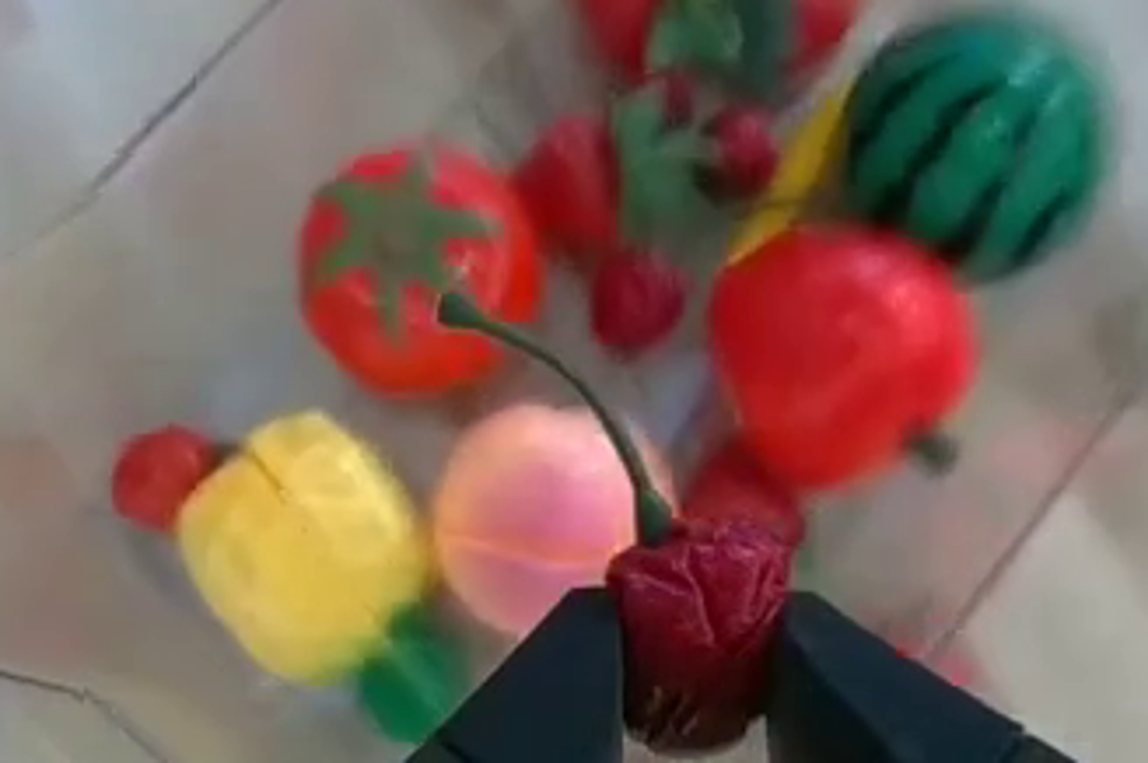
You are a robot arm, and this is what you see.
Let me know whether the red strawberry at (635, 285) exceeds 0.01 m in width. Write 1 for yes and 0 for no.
1
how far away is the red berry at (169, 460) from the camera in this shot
0.247 m
